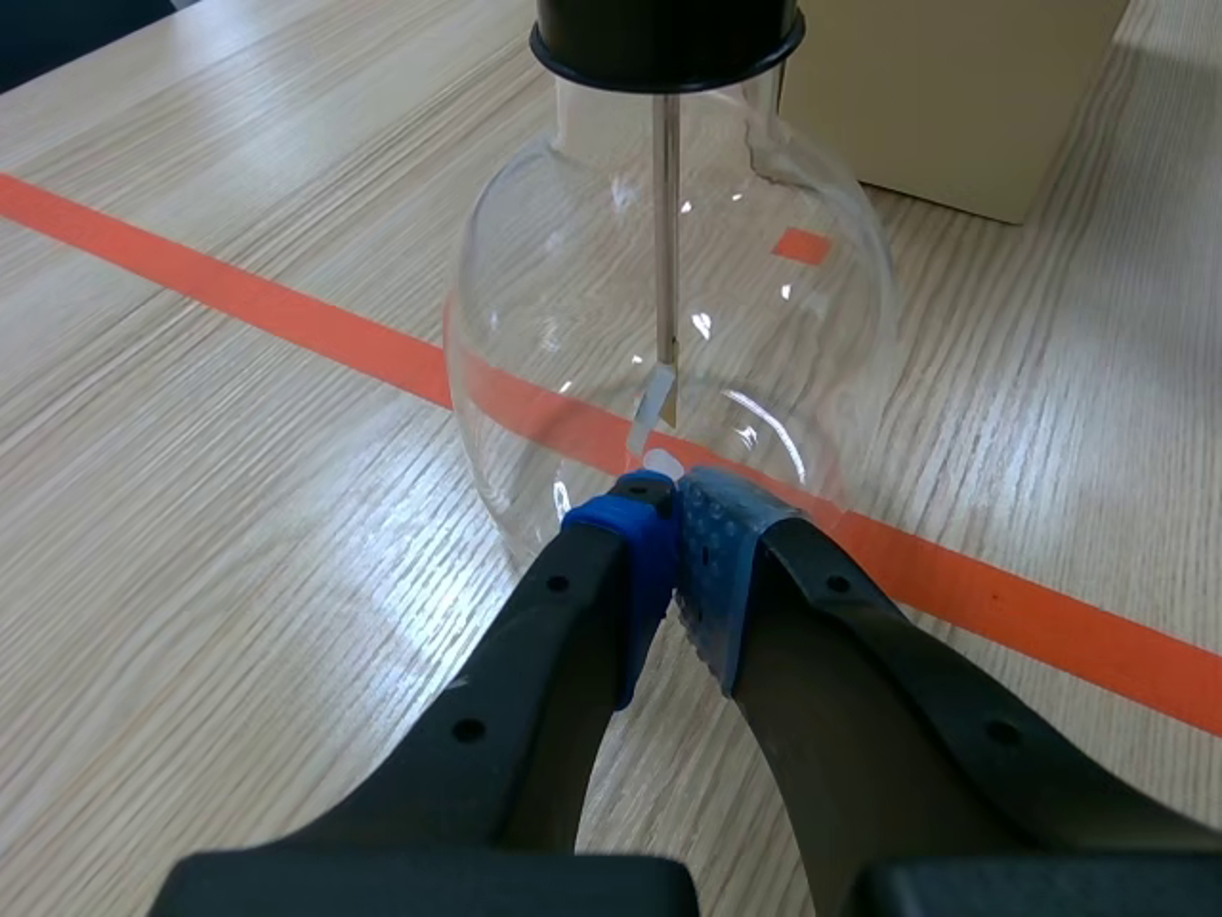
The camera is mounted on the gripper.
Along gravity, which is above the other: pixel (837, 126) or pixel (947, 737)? Pixel (947, 737) is higher.
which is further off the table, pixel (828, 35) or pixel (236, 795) Pixel (828, 35) is higher.
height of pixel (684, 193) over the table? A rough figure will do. It's 10 cm up.
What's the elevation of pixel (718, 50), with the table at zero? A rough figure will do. Its height is 12 cm.
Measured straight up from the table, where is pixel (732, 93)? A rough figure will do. Its height is 11 cm.
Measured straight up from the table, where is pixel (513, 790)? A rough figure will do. Its height is 10 cm.
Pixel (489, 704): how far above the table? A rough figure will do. Its height is 9 cm.
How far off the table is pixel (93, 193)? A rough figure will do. Its height is 0 cm.
